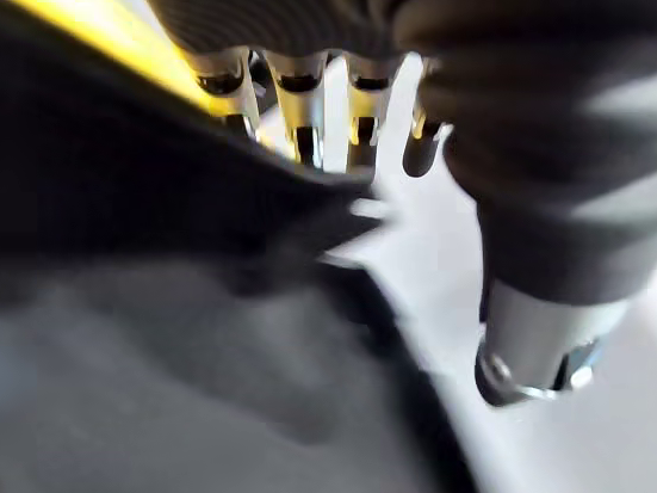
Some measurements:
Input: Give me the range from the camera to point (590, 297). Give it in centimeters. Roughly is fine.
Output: 6 centimeters.
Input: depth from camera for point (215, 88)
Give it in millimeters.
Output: 116 millimeters.
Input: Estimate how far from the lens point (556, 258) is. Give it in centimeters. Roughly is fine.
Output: 6 centimeters.
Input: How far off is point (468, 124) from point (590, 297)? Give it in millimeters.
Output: 38 millimeters.
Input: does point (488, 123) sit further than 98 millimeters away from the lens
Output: No.
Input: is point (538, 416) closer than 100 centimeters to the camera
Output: Yes.
